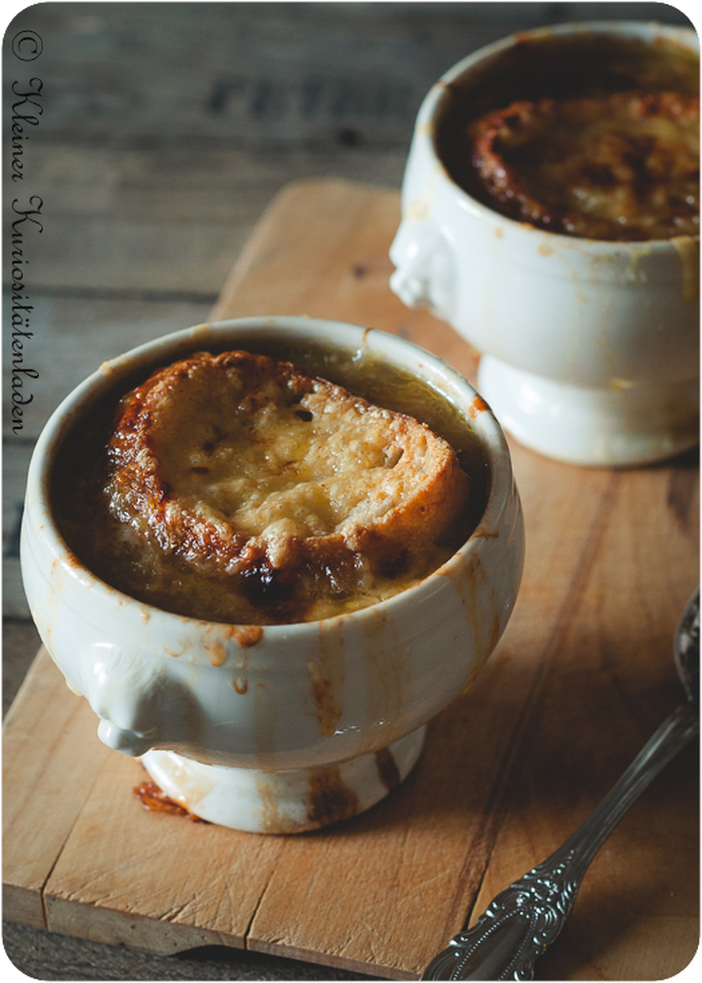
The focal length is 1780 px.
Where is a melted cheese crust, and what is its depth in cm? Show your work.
Pixel: (282, 483)
Edges: (114, 435), (451, 531)
Apparent span = √((451 − 114)² + (531 − 435)²) = 350 px
True span ≈ 8.6 cm
Distance from the camera = focal length × true span / apparent span = 1780 × 8.6 / 350 = 43.7 cm
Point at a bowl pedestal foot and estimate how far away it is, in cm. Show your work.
Pixel: (284, 788)
Edges: (166, 793), (407, 775)
Apparent span = √((407 − 166)² + (793 − 775)²) = 242 px
True span ≈ 6.3 cm
Distance from the camera = focal length × true span / apparent span = 1780 × 6.3 / 242 = 46.3 cm
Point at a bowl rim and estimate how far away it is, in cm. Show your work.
Pixel: (191, 344)
Edges: (35, 452), (508, 460)
Apparent span = √((508 − 35)² + (460 − 452)²) = 473 px
True span ≈ 11.9 cm
Distance from the camera = focal length × true span / apparent span = 1780 × 11.9 / 473 = 44.8 cm
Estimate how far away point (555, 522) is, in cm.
55.9
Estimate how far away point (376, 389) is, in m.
0.472
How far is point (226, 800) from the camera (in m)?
0.466
